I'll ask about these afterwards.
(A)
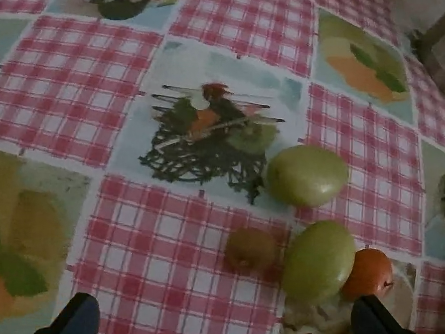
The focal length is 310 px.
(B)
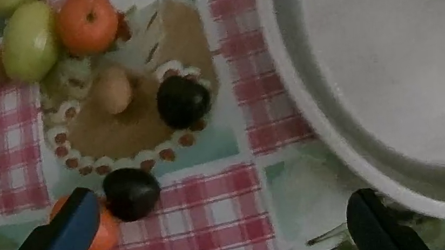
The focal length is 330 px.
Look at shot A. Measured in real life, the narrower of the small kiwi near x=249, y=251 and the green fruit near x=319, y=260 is the small kiwi.
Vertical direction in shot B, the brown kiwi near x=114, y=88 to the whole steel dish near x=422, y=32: up.
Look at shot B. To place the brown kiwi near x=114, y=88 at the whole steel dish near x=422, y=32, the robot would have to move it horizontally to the right in the image.
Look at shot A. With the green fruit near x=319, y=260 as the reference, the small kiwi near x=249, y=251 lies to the left in the picture.
